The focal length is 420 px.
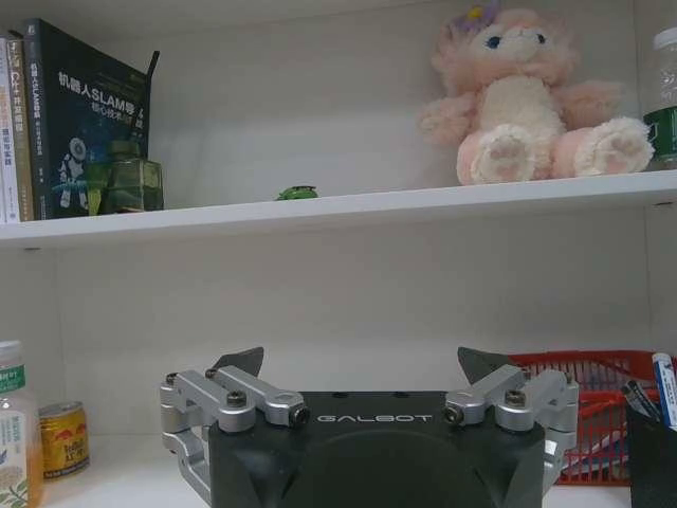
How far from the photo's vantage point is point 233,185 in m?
0.680

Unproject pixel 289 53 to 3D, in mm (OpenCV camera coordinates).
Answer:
(-79, -331, 663)

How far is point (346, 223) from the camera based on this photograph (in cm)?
55.0

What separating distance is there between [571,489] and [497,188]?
1.173 ft

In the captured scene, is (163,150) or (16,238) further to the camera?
(163,150)

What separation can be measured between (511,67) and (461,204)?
230 mm

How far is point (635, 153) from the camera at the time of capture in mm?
415

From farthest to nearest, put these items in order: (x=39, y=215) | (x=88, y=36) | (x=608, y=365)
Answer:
(x=88, y=36) > (x=608, y=365) > (x=39, y=215)

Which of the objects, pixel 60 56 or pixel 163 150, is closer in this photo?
pixel 60 56

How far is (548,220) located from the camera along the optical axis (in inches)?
24.69

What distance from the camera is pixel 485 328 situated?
641 mm

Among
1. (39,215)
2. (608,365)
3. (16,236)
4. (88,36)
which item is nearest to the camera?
(16,236)

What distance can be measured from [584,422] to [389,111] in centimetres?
49.4

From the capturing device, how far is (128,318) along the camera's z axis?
27.76 inches

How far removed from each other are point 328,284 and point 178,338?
27.1cm

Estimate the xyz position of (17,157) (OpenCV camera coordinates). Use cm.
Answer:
(-40.4, -12.9, 51.9)

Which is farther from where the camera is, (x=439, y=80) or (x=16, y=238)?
(x=439, y=80)

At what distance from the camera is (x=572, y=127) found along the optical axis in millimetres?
522

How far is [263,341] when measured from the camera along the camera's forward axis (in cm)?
68.0

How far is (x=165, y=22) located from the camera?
2.139 feet

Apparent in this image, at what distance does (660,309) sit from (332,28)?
64.7 centimetres

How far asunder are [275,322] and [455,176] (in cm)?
36.6

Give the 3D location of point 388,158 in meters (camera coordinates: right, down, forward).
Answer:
(0.078, -0.159, 0.651)
